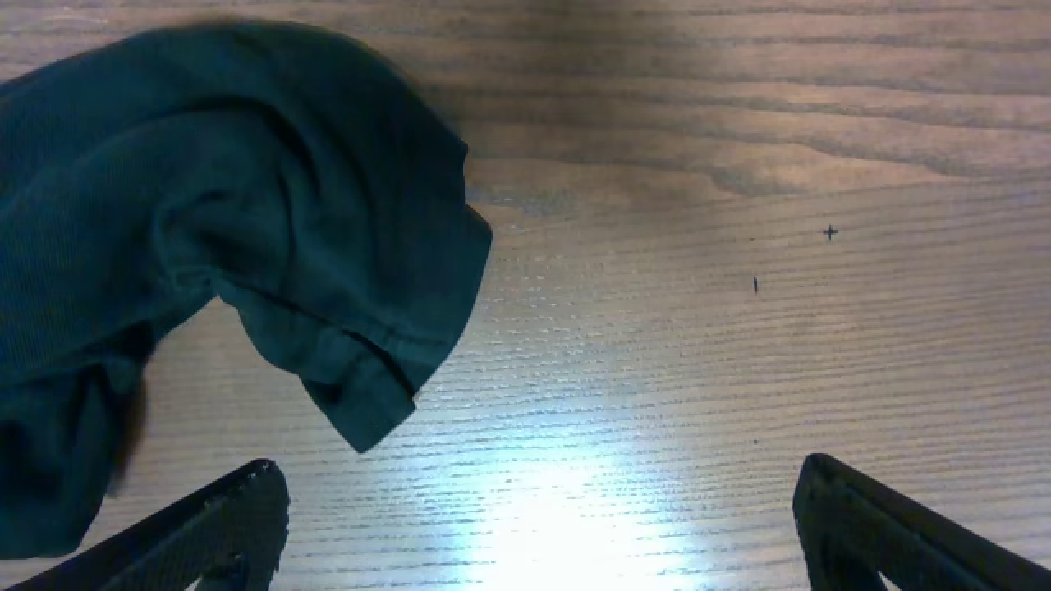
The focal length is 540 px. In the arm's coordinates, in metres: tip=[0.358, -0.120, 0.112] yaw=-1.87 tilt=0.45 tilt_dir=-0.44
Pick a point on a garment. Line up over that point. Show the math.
Garment: pixel (232, 163)
Going straight down, the gripper lands at: (506, 375)
Gap right in the picture ≈ -0.093 m
Gap up in the picture ≈ 0.076 m
Picture right, in the arm's axes = (cos(yaw), sin(yaw)) = (cos(-1.87), sin(-1.87)) = (-0.295, -0.956)
Picture up, in the arm's axes = (-sin(yaw), cos(yaw)) = (0.956, -0.295)
Move = gap right × picture right + gap up × picture up = -0.093 × (-0.295, -0.956) + 0.076 × (0.956, -0.295) = (0.100, 0.066) m
New position = tip + move = (0.358, -0.120) + (0.100, 0.066) = (0.458, -0.054) m
Length of the move = √(0.100² + 0.066²) = 0.120 m
Lined up before moving (within 0.02 m)? 0.120 ≥ 0.02, so no
